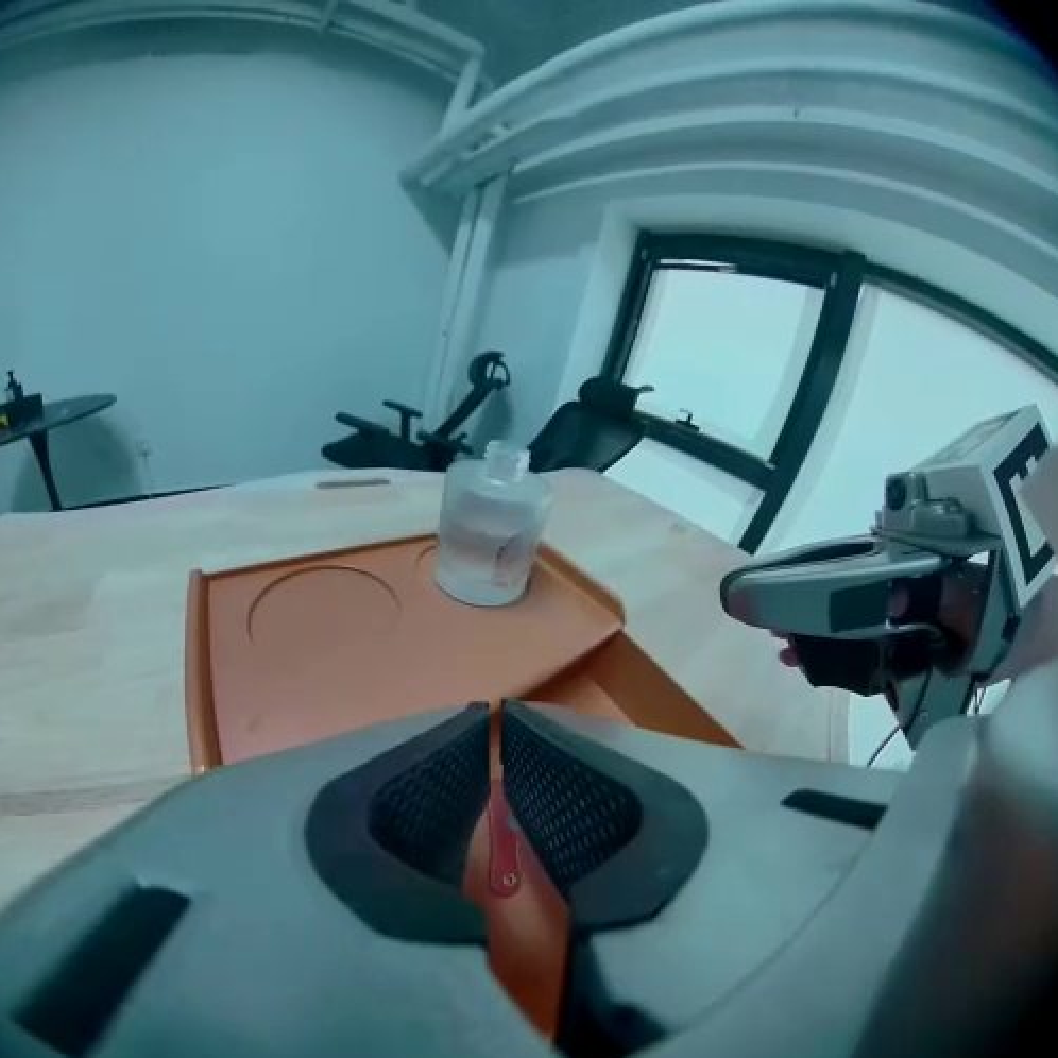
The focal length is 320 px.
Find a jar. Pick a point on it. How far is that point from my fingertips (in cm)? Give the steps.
Where the fingertips would meet: at (504, 692), depth ≈ 11.0 cm
Jar: at (489, 532), depth ≈ 17.0 cm
Forward = object depth - fingertip depth = 17.0 - 11.0 = 6.0 cm
Right of the fingertips ≈ -0.4 cm
Down from the fingertips ≈ -6.0 cm
Distance = √(forward² + right² + down²) = √(6.0² + (-0.4)² + (-6.0)²) = 8.5 cm
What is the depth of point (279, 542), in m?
0.311
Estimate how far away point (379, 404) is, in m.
1.893
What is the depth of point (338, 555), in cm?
20.3
